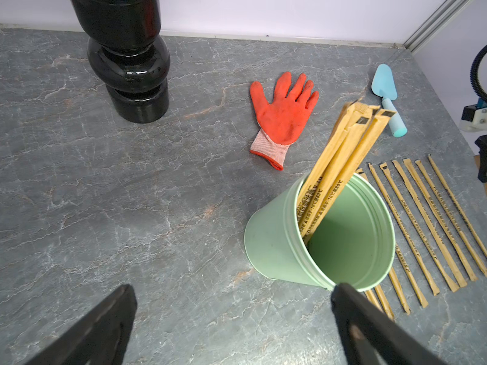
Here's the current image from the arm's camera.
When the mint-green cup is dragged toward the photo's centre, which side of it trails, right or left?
Right.

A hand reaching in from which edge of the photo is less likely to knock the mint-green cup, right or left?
Left.

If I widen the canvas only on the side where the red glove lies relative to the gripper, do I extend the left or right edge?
Right.

